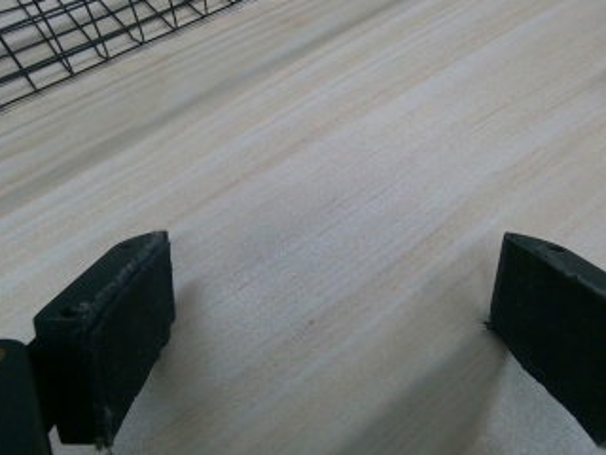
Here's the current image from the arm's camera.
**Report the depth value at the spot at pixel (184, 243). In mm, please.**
113

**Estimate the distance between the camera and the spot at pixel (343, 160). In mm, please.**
127

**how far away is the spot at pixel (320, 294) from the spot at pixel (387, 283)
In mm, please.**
18

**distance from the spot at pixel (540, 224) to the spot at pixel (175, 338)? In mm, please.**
105

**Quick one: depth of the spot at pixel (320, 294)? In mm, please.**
107

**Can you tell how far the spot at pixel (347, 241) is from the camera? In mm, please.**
114

